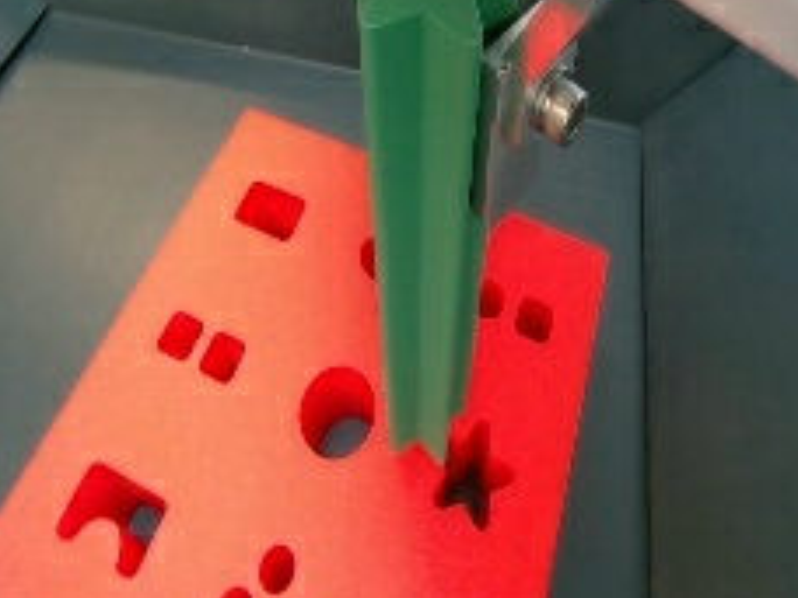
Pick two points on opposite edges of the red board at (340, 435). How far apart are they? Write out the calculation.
True size ≈ 23.2 cm
Edges: (78, 387), (564, 476)
Apparent size = sqrt((564 - 78)^2 + (476 - 387)^2) = 494 px
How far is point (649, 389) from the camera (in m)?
0.314
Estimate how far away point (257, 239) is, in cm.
30.0
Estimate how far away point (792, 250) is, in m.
0.280
